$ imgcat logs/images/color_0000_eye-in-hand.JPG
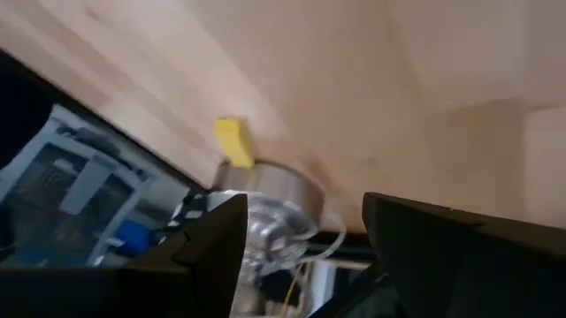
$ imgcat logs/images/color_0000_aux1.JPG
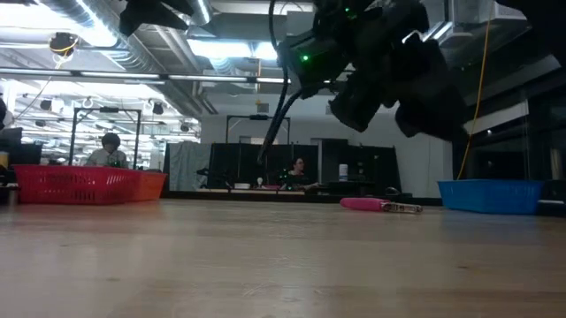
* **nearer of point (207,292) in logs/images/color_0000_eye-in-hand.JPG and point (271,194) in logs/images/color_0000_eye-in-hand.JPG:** point (207,292) in logs/images/color_0000_eye-in-hand.JPG
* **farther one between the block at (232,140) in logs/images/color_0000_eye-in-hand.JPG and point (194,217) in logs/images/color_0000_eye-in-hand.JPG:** point (194,217) in logs/images/color_0000_eye-in-hand.JPG
